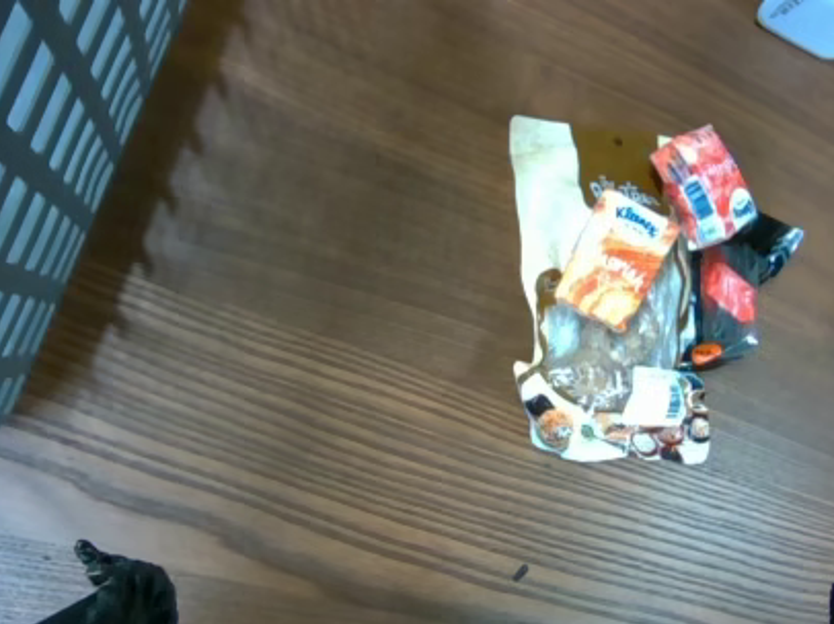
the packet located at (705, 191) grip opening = 5cm
